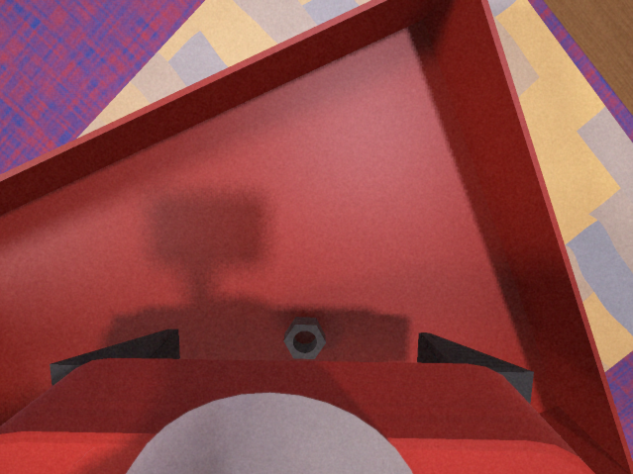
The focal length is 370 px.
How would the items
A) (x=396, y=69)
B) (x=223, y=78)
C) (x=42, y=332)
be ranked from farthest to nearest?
(x=42, y=332), (x=396, y=69), (x=223, y=78)

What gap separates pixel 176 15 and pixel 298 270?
13.8 cm

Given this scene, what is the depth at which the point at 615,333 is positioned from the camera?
21.2 cm

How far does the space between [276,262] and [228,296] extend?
0.032m

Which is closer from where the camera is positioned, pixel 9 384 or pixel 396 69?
pixel 396 69

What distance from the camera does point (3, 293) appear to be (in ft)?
0.639

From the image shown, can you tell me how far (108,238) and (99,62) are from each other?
0.086m

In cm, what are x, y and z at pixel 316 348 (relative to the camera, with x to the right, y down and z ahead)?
(0.0, 5.9, 19.4)

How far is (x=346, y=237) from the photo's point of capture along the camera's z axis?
194mm

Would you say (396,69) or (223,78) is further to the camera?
(396,69)

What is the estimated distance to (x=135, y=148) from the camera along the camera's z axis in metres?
0.176

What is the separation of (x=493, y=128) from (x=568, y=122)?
0.065 metres

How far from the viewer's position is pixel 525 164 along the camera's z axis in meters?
0.145

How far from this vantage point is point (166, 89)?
0.181 metres

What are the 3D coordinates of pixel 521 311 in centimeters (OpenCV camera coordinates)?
(11.3, 4.1, 20.4)

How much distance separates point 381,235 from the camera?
19.4cm

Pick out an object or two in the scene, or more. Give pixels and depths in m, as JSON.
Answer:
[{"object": "nut", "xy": [307, 347], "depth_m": 0.200}, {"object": "bin", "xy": [312, 216], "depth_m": 0.192}]

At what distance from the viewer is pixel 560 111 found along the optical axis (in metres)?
0.188
